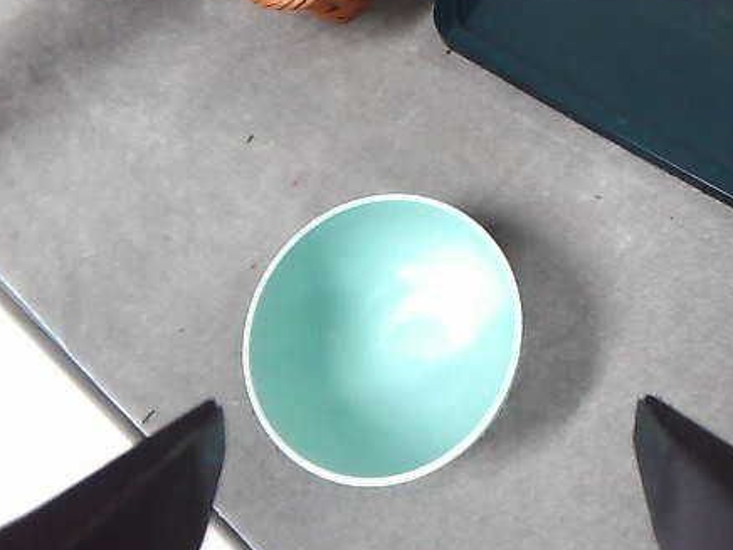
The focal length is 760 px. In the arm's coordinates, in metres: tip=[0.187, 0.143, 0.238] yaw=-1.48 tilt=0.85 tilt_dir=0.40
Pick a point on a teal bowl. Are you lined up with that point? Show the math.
Teal bowl: pixel (384, 338)
Spot straight below the gripper: (597, 523)
Error right in the picture ≈ -0.093 m
Error up in the picture ≈ 0.084 m
Picture right, in the arm's axes = (cos(yaw), sin(yaw)) = (cos(-1.48), sin(-1.48)) = (0.091, -0.996)
Picture up, in the arm's axes = (-sin(yaw), cos(yaw)) = (0.996, 0.091)
Move = error right * picture right + error up * picture up = -0.093 * (0.091, -0.996) + 0.084 * (0.996, 0.091) = (0.075, 0.100) m
Goal = tip + move = (0.187, 0.143) + (0.075, 0.100) = (0.262, 0.243) m
Length of the move = sqrt(0.075^2 + 0.100^2) = 0.125 m
Lined up (within 0.02 m)? 0.125 >= 0.02, so no
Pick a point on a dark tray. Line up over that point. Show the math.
Dark tray: pixel (718, 27)
Spot straight below the gripper: (597, 523)
Error right in the picture ≈ 0.078 m
Error up in the picture ≈ 0.224 m
Picture right, in the arm's axes = (cos(yaw), sin(yaw)) = (cos(-1.48), sin(-1.48)) = (0.091, -0.996)
Picture up, in the arm's axes = (-sin(yaw), cos(yaw)) = (0.996, 0.091)
Move = error right * picture right + error up * picture up = 0.078 * (0.091, -0.996) + 0.224 * (0.996, 0.091) = (0.230, -0.057) m
Goal = tip + move = (0.187, 0.143) + (0.230, -0.057) = (0.417, 0.086) m
Length of the move = sqrt(0.230^2 + (-0.057)^2) = 0.237 m
Lined up to begin with (within 0.02 m)? 0.237 >= 0.02, so no
